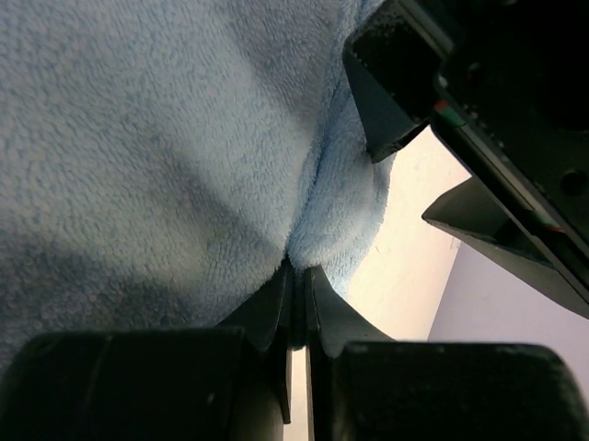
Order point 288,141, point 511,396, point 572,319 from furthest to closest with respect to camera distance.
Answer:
point 572,319 → point 288,141 → point 511,396

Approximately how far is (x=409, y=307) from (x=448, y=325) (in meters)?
0.279

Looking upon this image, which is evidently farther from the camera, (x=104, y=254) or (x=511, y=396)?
(x=104, y=254)

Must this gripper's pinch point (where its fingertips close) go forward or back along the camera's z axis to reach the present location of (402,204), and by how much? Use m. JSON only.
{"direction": "forward", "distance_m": 0.136}

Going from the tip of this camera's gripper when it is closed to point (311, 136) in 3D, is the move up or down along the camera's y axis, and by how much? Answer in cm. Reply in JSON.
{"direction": "up", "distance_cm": 5.0}

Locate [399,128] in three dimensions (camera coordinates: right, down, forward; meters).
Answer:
(0.021, -0.022, 0.079)

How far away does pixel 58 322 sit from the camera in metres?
0.080

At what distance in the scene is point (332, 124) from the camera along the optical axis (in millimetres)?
140

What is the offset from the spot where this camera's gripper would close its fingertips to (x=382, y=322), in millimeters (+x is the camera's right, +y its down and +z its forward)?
(73, 67, 172)

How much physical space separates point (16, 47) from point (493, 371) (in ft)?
0.274

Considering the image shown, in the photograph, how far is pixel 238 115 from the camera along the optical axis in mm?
103

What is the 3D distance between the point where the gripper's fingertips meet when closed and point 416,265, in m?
0.264

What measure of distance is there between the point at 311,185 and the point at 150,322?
0.241 ft

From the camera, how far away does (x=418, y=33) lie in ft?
0.198

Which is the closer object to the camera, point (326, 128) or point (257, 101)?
point (257, 101)

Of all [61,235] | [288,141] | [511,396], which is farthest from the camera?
[288,141]

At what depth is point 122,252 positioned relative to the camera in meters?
0.086

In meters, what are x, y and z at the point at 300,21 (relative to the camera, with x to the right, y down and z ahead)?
(0.000, -0.064, 0.113)

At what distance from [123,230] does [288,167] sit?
0.059m

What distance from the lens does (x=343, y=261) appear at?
0.488ft

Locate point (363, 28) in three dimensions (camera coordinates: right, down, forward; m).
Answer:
(0.011, -0.035, 0.064)

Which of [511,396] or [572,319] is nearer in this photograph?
[511,396]

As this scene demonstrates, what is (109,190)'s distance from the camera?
7.9 cm

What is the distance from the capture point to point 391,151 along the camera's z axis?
4.41 inches

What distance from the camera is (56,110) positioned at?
68 mm

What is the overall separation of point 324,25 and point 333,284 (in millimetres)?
95
